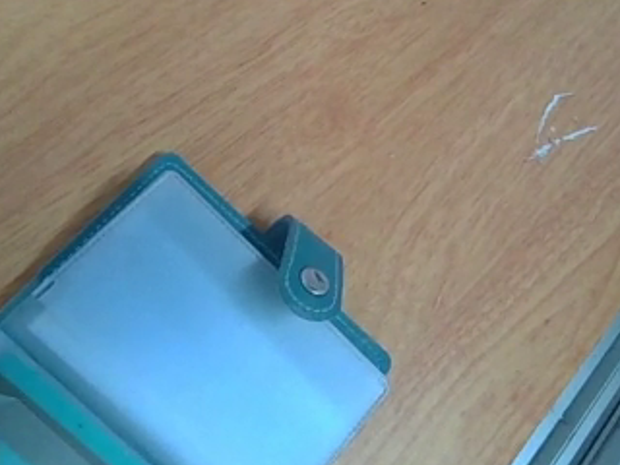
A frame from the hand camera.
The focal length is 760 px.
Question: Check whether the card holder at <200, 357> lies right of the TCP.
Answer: Nope

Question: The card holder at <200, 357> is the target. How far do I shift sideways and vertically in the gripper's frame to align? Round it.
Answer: Left: 4 centimetres, down: 7 centimetres

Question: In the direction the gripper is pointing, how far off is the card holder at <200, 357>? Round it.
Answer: 10 centimetres

